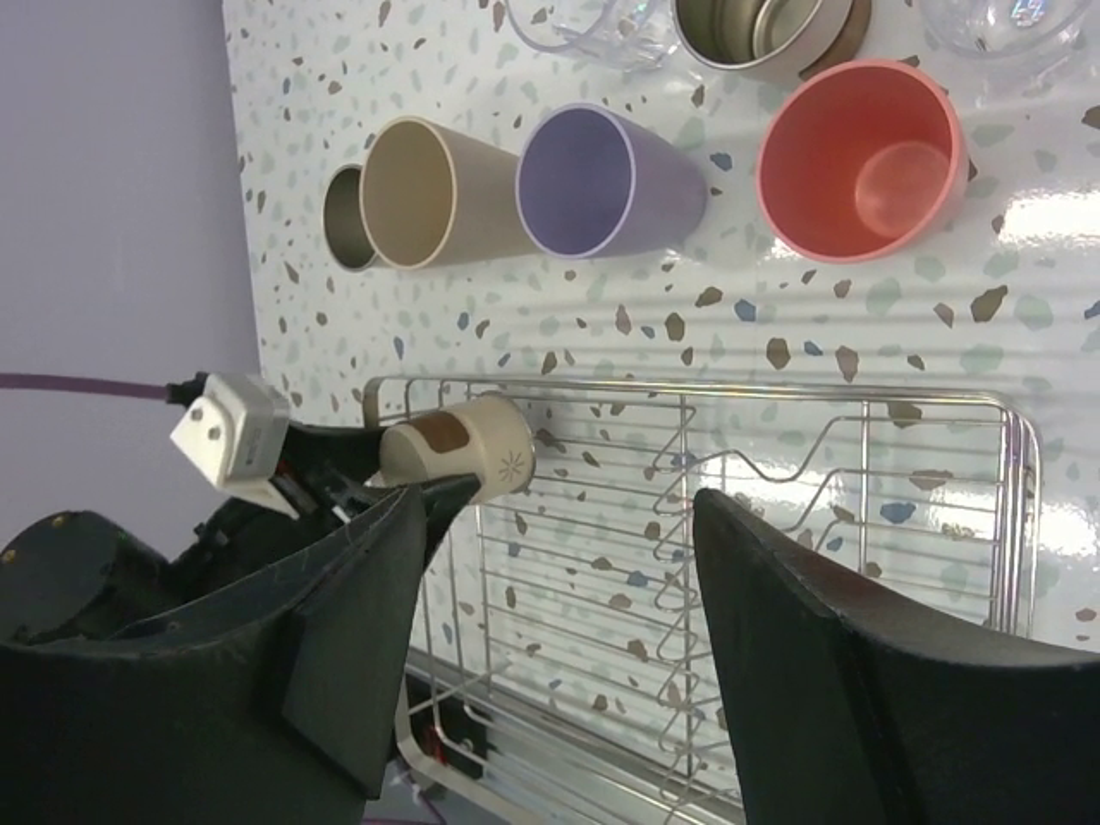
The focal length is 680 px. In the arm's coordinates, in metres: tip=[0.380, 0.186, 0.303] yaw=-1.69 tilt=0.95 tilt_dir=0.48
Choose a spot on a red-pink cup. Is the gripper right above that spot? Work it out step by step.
Red-pink cup: at (865, 158)
Going straight down, the gripper lands at: (882, 396)
Gap right in the picture ≈ -0.012 m
Gap up in the picture ≈ 0.126 m
Picture right, in the arm's axes = (cos(yaw), sin(yaw)) = (cos(-1.69), sin(-1.69)) = (-0.119, -0.993)
Picture up, in the arm's axes = (-sin(yaw), cos(yaw)) = (0.993, -0.119)
Move = gap right × picture right + gap up × picture up = -0.012 × (-0.119, -0.993) + 0.126 × (0.993, -0.119) = (0.127, -0.003) m
Goal = tip + move = (0.380, 0.186) + (0.127, -0.003) = (0.507, 0.183) m
Distance to move = √(0.127² + (-0.003)²) = 0.127 m
Lined up (within 0.02 m)? 0.127 ≥ 0.02, so no
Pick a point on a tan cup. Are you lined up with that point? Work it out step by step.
Tan cup: at (437, 193)
Going straight down, the gripper lands at: (882, 396)
Gap right in the picture ≈ -0.268 m
Gap up in the picture ≈ 0.127 m
Picture right, in the arm's axes = (cos(yaw), sin(yaw)) = (cos(-1.69), sin(-1.69)) = (-0.119, -0.993)
Picture up, in the arm's axes = (-sin(yaw), cos(yaw)) = (0.993, -0.119)
Move = gap right × picture right + gap up × picture up = -0.268 × (-0.119, -0.993) + 0.127 × (0.993, -0.119) = (0.158, 0.251) m
Goal = tip + move = (0.380, 0.186) + (0.158, 0.251) = (0.538, 0.437) m
Distance to move = √(0.158² + 0.251²) = 0.297 m
Lined up (within 0.02 m)? 0.297 ≥ 0.02, so no
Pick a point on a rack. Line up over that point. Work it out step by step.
Rack: at (562, 623)
Going straight down, the gripper lands at: (882, 396)
Gap right in the picture ≈ -0.232 m
Gap up in the picture ≈ -0.201 m
Picture right, in the arm's axes = (cos(yaw), sin(yaw)) = (cos(-1.69), sin(-1.69)) = (-0.119, -0.993)
Picture up, in the arm's axes = (-sin(yaw), cos(yaw)) = (0.993, -0.119)
Move = gap right × picture right + gap up × picture up = -0.232 × (-0.119, -0.993) + (-0.201) × (0.993, -0.119) = (-0.172, 0.254) m
Goal = tip + move = (0.380, 0.186) + (-0.172, 0.254) = (0.208, 0.440) m
Distance to move = √((-0.172)² + 0.254²) = 0.307 m
Lined up already (within 0.02 m)? 0.307 ≥ 0.02, so no
